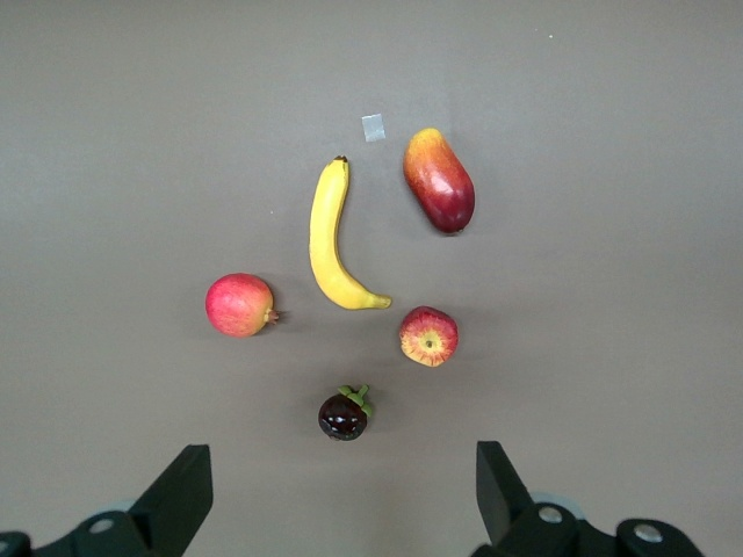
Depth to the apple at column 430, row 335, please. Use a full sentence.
The distance between the lens and the apple at column 430, row 335 is 0.515m.

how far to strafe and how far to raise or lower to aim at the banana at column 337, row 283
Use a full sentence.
Aiming the tool tip at the banana at column 337, row 283 without moving forward requires 0.035m to the left and 0.029m up.

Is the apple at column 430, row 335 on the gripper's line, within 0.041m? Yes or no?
No

